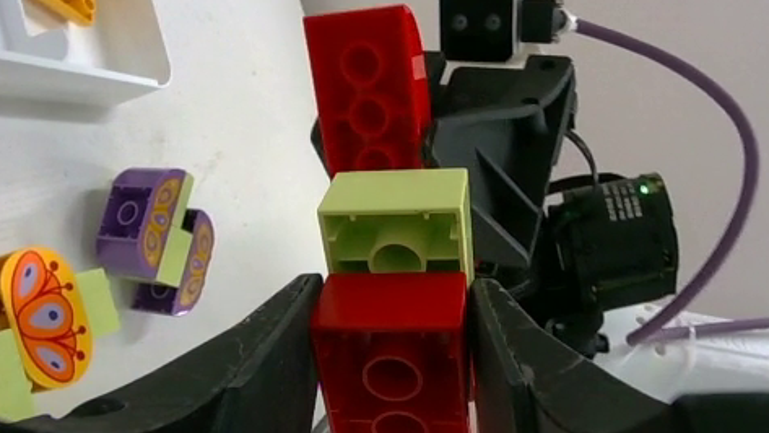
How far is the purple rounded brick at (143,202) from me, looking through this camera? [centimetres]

34 centimetres from the camera.

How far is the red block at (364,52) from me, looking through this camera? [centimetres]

19 centimetres from the camera.

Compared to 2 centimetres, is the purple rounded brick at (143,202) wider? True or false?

true

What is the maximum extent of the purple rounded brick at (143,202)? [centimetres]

That's around 6 centimetres.

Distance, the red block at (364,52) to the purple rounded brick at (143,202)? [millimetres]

Approximately 212 millimetres.

